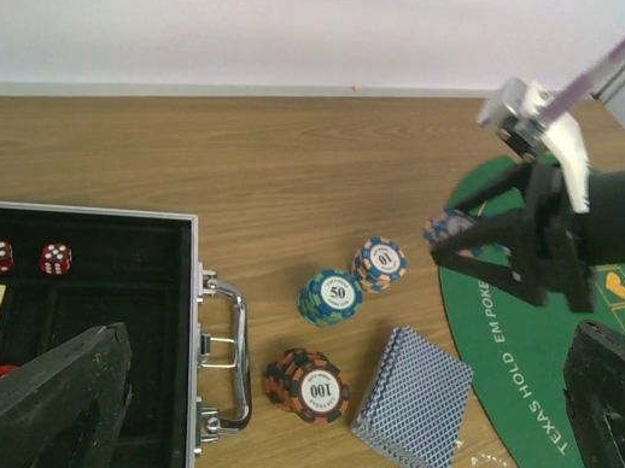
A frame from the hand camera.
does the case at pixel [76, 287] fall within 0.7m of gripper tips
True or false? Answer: True.
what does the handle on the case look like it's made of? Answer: It looks like shiny, chrome-like metal.
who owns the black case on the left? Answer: Can't tell who owns it from the photo.
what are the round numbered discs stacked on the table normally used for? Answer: betting in poker games
